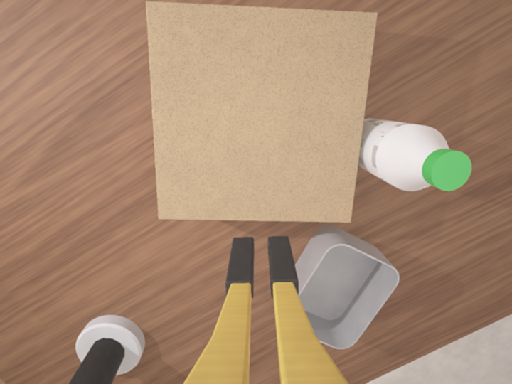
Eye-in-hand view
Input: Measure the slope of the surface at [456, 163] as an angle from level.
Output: around 0°
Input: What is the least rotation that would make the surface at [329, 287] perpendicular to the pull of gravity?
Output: around 0°
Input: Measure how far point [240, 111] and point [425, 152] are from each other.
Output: around 0.17 m
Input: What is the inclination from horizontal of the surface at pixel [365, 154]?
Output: around 90°
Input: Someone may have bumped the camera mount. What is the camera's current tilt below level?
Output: around 73°
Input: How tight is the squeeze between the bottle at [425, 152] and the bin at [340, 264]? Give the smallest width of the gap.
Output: around 0.09 m
